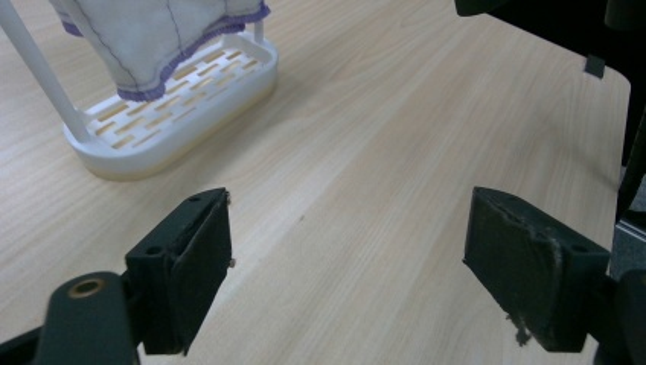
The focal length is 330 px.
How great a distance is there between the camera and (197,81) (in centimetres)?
25.8

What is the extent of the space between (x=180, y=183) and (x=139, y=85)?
6.9cm

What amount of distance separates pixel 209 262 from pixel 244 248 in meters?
0.122

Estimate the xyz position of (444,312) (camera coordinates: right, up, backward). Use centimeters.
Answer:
(7.1, -7.6, -19.3)

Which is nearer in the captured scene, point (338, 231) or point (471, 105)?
point (338, 231)

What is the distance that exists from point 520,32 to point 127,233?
0.488 metres

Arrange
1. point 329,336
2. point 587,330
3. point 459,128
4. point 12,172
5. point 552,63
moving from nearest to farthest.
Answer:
point 587,330 → point 329,336 → point 12,172 → point 459,128 → point 552,63

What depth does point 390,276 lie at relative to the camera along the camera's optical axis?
0.201 metres

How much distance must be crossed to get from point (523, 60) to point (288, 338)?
396mm

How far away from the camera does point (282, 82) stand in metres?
0.292

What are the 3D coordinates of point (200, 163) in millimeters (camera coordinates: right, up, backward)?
(-85, 13, -227)

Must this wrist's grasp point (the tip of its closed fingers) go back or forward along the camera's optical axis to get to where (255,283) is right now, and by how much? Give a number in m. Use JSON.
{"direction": "forward", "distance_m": 0.072}

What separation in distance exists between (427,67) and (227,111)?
8.44 inches

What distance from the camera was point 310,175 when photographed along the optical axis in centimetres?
23.6

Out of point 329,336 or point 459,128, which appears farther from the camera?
point 459,128

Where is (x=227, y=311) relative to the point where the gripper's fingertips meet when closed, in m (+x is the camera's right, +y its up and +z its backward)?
(-0.060, -0.061, -0.061)

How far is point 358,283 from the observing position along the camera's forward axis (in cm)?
19.5

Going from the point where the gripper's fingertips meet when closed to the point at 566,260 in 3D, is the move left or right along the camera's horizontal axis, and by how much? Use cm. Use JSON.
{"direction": "right", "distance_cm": 3.7}

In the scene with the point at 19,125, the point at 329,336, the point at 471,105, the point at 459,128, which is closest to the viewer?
the point at 329,336

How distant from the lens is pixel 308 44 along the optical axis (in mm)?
333

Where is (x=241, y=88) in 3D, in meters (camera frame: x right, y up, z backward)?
(-0.060, 0.069, -0.243)

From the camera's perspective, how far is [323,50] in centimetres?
33.1

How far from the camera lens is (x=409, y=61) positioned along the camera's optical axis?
0.344 m

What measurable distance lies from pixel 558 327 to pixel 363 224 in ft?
0.508

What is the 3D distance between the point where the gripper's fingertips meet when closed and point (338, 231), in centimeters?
10.3

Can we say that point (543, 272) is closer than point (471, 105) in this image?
Yes

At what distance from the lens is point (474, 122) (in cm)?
30.1
